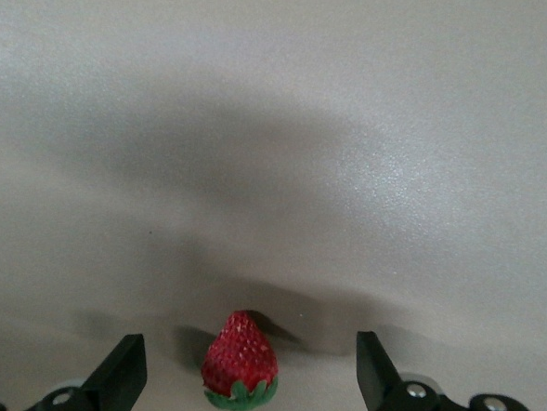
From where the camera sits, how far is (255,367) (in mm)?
137

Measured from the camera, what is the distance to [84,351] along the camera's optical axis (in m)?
0.164

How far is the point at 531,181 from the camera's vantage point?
0.477ft

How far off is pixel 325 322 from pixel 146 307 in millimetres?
80

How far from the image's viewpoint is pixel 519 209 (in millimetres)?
147

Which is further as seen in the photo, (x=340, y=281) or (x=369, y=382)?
(x=340, y=281)

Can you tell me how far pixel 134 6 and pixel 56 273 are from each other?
4.67 inches

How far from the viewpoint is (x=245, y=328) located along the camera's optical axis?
0.147 m

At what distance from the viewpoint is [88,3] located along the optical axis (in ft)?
0.472

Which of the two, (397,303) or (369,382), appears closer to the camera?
(369,382)

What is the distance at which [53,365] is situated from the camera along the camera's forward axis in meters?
0.165

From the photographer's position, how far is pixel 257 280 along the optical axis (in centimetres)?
15.6

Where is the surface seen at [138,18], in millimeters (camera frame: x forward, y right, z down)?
(144, -54, -75)

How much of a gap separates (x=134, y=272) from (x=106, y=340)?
0.117ft

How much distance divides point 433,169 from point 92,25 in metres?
0.150

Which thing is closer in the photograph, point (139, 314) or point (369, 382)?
point (369, 382)

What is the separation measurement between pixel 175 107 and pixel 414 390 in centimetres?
13.2

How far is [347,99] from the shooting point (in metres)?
0.144

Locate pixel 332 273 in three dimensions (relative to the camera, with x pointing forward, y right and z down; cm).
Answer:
(15.4, 2.5, 2.9)

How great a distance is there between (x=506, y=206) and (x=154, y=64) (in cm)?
15.6

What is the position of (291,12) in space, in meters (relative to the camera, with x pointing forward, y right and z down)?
(0.141, 0.007, -0.076)
